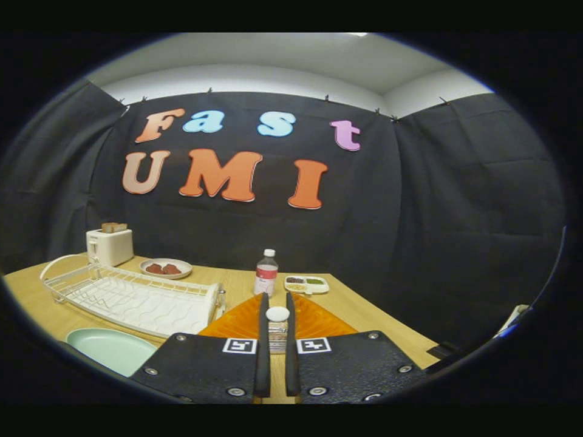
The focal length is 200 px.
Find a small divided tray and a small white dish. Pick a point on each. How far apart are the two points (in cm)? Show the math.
Small divided tray: at (306, 283), depth ≈ 66.5 cm
Small white dish: at (166, 268), depth ≈ 62.9 cm
Offset across the image ≈ 50.6 cm
Depth offset = 66.5 − 62.9 = 3.6 cm
Distance = √(offset across the image² + depth offset²) = √(50.6² + 3.6²) = 50.7 cm
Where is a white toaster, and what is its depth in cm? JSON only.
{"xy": [110, 246], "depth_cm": 52.1}
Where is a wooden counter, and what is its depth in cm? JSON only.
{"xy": [351, 306], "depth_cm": 50.8}
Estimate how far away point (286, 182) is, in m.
0.809
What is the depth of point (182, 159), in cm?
76.7
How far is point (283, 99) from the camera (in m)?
0.785
